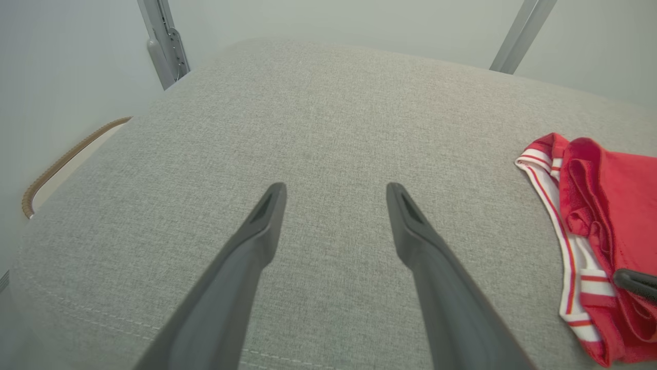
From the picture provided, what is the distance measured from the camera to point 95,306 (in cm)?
15.1

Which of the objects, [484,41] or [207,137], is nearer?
[207,137]

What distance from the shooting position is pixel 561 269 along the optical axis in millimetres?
180

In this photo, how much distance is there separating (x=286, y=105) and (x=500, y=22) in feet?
2.198

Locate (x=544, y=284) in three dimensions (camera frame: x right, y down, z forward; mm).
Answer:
(157, 78, 174)

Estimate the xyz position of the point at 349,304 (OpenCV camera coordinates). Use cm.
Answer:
(1.4, 8.4, 16.2)

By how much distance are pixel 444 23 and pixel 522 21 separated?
0.190 meters

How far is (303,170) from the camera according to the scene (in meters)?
0.218

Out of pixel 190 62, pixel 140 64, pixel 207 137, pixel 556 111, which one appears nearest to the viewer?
pixel 207 137

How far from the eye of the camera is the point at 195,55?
2.677ft

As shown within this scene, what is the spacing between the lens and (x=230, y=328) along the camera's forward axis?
0.200 feet

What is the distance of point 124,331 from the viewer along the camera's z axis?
14.6cm

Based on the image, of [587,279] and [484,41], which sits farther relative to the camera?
[484,41]

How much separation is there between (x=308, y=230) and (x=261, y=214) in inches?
4.05

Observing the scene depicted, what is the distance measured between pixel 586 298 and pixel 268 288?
0.218m

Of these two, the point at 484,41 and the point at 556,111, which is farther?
the point at 484,41

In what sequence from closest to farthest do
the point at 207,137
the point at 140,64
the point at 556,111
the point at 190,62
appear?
the point at 207,137 → the point at 556,111 → the point at 140,64 → the point at 190,62

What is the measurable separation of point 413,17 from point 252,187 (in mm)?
675

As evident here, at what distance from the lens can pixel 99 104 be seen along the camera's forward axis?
528 millimetres

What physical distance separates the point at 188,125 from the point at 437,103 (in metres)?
0.284

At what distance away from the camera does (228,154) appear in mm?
226

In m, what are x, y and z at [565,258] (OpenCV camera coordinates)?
(0.182, 0.063, 0.183)

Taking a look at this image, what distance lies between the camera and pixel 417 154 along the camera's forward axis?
23.9 cm
